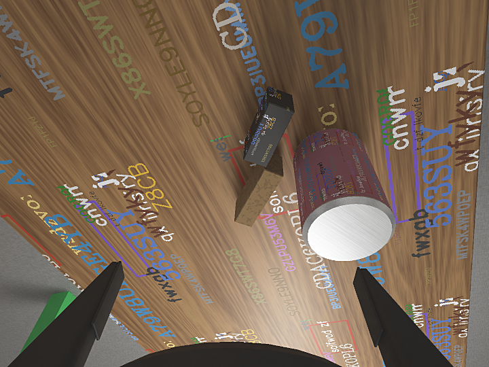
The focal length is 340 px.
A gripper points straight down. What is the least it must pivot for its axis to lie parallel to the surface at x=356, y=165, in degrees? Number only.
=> 0
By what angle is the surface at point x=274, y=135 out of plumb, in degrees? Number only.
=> 90
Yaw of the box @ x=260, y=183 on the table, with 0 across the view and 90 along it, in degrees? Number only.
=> 67
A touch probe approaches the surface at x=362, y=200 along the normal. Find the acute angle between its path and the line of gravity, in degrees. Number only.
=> 44
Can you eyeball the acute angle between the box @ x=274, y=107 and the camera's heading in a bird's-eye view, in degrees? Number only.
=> 18
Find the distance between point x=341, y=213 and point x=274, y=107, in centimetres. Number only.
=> 10.4
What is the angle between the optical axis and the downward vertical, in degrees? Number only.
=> 38
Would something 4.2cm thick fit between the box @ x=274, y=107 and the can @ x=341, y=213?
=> nope
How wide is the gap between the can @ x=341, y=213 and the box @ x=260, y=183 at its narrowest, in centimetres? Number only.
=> 1.1
